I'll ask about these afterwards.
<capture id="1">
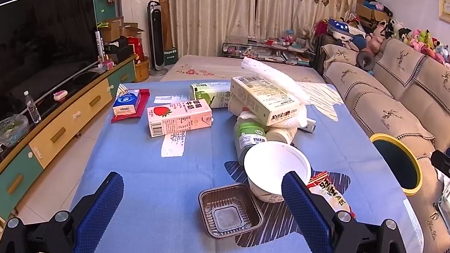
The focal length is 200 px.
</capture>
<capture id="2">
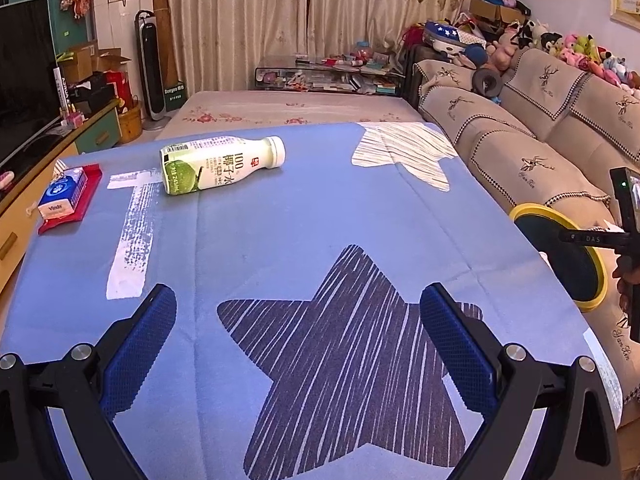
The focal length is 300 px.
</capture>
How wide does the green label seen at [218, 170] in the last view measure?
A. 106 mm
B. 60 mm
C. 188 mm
B. 60 mm
